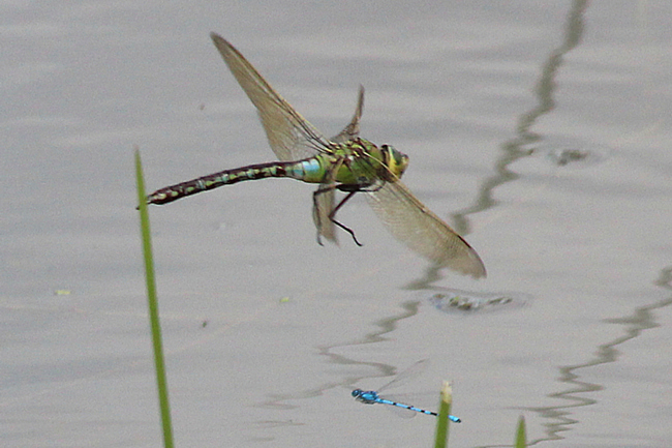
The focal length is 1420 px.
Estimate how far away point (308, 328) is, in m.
0.55
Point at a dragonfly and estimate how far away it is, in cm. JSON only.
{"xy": [333, 173], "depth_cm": 39.2}
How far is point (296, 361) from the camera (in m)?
0.54
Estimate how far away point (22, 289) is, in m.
0.57
